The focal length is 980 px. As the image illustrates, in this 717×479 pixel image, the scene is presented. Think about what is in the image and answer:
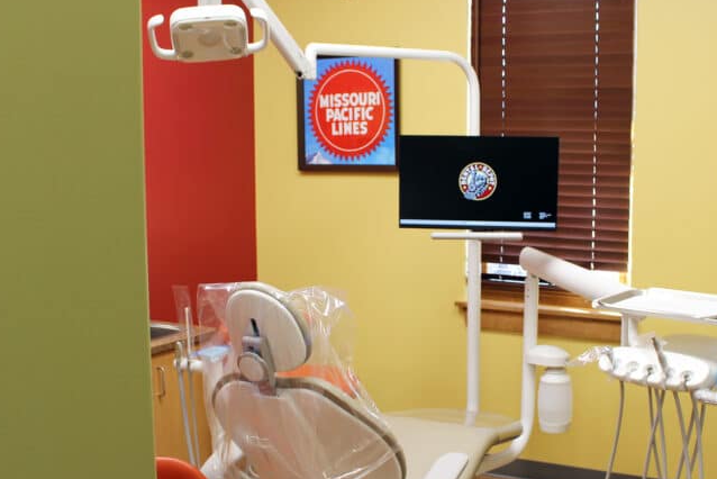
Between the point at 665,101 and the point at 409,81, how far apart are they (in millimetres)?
1109

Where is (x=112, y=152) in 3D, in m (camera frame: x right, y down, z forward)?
(-0.24, -0.09, 1.00)

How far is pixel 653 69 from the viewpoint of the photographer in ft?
12.2

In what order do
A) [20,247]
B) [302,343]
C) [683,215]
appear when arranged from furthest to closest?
[683,215] > [302,343] > [20,247]

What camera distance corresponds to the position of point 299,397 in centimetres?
220

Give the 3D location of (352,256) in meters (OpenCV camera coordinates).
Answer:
(-0.03, 0.08, 4.48)

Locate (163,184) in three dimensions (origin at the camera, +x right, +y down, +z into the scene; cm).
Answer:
(-80, -22, 413)

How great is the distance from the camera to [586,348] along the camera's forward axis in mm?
3923

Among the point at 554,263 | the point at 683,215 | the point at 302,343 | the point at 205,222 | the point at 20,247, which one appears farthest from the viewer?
the point at 205,222

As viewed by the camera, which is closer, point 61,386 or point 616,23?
point 61,386

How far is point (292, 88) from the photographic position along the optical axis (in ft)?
15.0

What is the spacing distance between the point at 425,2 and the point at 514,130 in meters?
0.67

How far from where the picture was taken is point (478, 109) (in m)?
3.33

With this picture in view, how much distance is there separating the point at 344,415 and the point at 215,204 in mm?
2360

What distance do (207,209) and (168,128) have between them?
0.42 meters

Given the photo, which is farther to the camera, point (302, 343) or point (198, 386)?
point (198, 386)

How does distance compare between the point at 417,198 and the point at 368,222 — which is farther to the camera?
the point at 368,222

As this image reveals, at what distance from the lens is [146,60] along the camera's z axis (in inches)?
157

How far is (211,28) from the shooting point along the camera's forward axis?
2224 millimetres

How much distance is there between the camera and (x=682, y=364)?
233cm

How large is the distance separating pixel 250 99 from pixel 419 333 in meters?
1.35

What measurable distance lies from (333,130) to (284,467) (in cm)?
241

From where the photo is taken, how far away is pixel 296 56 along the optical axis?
2.69 meters
